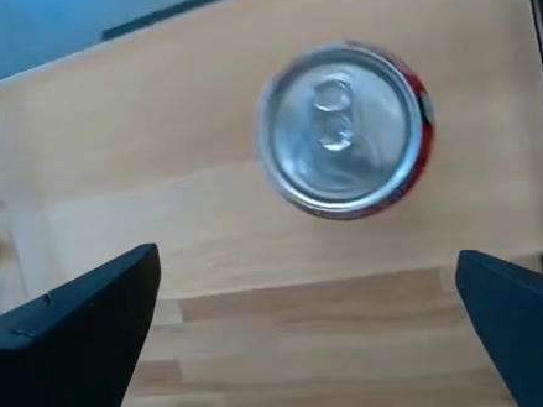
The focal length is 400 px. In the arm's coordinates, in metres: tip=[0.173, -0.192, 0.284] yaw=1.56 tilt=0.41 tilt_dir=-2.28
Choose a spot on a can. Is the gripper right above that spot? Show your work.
Can: at (344, 129)
Spot straight below the gripper: (373, 202)
Gap right in the image ~ 0.002 m
Gap up in the image ~ 0.038 m
Image right, in the arm's axes = (cos(yaw), sin(yaw)) = (cos(1.56), sin(1.56)) = (0.011, 1.000)
Image up, in the arm's axes = (-sin(yaw), cos(yaw)) = (-1.000, 0.011)
Move = gap right * image right + gap up * image up = 0.002 * (0.011, 1.000) + 0.038 * (-1.000, 0.011) = (-0.038, 0.002) m
New position = tip + move = (0.173, -0.192) + (-0.038, 0.002) = (0.135, -0.190) m
Distance to move = sqrt((-0.038)**2 + 0.002**2) = 0.038 m
Lined up (within 0.02 m)? 0.038 >= 0.02, so no
